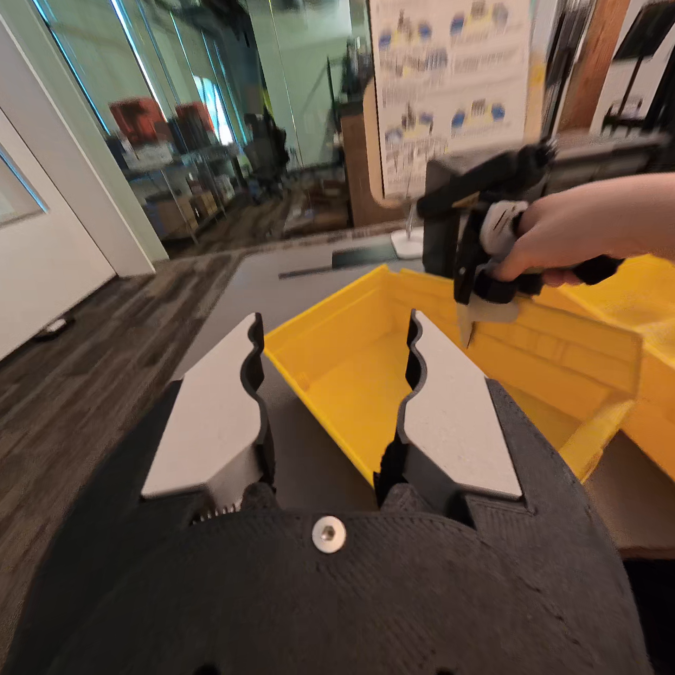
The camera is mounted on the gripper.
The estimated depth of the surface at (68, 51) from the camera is two hundred eighty-eight centimetres.
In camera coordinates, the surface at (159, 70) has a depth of four hundred twenty-four centimetres.
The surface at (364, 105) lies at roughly fifty-six centimetres from the camera.
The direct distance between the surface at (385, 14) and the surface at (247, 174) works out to five hundred twenty-five centimetres.
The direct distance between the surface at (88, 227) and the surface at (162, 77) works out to three hundred twenty-seven centimetres.
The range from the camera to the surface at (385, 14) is fifty-three centimetres.
